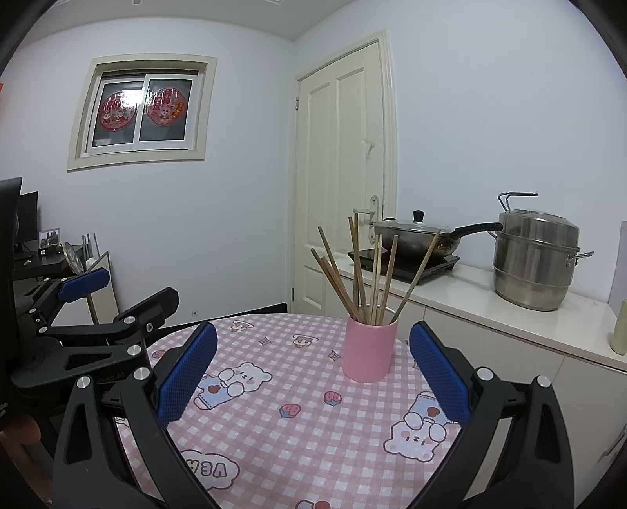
So how far away from us is the spot at [494, 120] in this picture in cm? Just the number.
63.6
Estimate how far from the lens the spot at [107, 302] is. In cm, please. Just the number.
97.4
Give me the direct distance from the spot at [494, 120] to the spot at [350, 393]. In cm, please. Just the number.
103.5
Going by depth from the camera, is the spot at [331, 84] the nearer one relative to the spot at [469, 295]?
no
Need to know if the spot at [368, 222] is further from the camera than the spot at [350, 393].
yes
Less than 60 cm from the camera: is that where the spot at [358, 417] is?
yes
